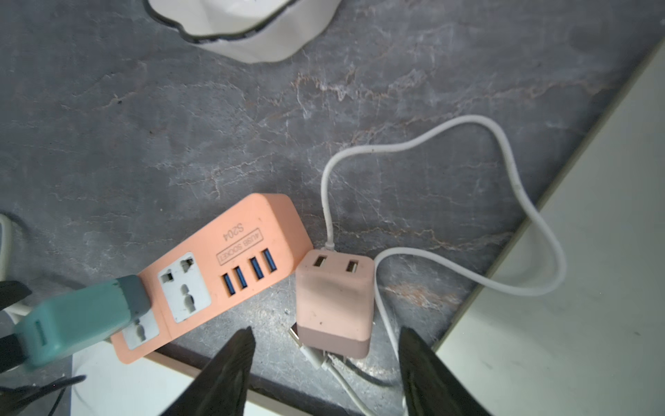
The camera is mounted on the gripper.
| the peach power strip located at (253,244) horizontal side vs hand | left |
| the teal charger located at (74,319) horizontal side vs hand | left |
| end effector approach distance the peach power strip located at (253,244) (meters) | 0.049 |
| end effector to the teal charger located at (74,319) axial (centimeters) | 2.1 |
